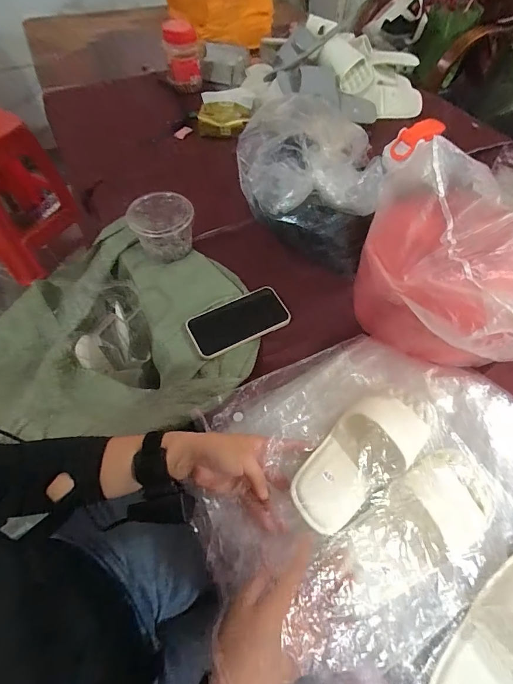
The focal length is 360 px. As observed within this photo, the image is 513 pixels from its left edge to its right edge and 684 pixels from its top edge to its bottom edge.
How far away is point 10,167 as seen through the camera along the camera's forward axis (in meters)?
1.317

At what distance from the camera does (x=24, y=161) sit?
4.189 feet

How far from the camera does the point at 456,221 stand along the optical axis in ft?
1.574

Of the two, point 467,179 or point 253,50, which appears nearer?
point 467,179

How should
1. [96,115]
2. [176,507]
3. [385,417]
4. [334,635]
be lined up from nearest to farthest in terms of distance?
[334,635] → [176,507] → [385,417] → [96,115]

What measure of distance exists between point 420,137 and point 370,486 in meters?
0.521

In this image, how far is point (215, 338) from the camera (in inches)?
22.47

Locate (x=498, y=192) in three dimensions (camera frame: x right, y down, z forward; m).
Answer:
(0.350, -0.215, 0.505)

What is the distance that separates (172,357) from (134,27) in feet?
3.582

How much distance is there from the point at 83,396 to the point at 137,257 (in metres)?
0.259

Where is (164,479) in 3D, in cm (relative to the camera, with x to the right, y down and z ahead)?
(-10.3, 15.5, 40.9)

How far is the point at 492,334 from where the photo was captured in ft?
1.323

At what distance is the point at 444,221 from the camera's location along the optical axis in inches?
18.67

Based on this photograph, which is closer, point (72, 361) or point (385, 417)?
point (385, 417)

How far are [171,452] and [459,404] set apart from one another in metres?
0.390

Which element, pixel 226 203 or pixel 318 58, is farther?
pixel 226 203

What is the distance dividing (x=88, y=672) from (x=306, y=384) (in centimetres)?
37.3

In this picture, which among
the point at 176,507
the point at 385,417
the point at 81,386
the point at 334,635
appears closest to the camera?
the point at 334,635

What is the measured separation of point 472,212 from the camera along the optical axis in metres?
0.485

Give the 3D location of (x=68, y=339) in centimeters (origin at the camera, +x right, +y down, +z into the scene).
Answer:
(-33.1, -0.4, 64.6)

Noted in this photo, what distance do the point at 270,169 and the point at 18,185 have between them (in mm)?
1247

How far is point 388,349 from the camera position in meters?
0.533

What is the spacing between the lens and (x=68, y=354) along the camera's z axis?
24.83 inches
